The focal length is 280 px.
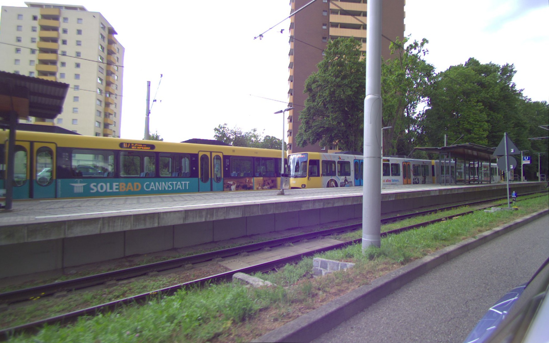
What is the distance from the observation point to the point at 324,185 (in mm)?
20343

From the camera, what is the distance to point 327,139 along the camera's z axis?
34154 millimetres

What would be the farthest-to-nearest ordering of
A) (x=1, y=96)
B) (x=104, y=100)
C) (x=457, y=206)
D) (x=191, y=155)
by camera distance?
(x=104, y=100) → (x=457, y=206) → (x=191, y=155) → (x=1, y=96)

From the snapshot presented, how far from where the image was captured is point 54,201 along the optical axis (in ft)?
31.6

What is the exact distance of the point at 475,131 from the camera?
45.8m

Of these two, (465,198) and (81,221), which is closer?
(81,221)

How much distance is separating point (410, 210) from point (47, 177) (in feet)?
54.6

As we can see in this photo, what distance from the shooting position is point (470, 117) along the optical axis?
150 ft

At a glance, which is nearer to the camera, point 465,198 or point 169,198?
point 169,198

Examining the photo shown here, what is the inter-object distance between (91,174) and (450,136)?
170 feet

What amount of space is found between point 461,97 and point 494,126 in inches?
273

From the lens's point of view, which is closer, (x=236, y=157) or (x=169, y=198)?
(x=169, y=198)

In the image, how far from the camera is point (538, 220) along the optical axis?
28.5 feet

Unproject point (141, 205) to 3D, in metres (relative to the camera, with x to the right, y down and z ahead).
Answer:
(-3.73, 1.03, 8.21)

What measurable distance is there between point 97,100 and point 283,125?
252 ft

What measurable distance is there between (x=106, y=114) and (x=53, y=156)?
78.8 metres

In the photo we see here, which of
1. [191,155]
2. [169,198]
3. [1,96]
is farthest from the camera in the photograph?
[191,155]

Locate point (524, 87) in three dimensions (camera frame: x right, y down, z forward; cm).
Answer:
(4648, -1431, 5208)

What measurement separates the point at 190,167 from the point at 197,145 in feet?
3.79

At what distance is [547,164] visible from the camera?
5978 centimetres

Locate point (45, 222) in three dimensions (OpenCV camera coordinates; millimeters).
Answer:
(-4249, 992, 5359)

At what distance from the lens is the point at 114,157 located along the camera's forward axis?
12.1 metres

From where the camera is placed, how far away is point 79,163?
11.3 meters
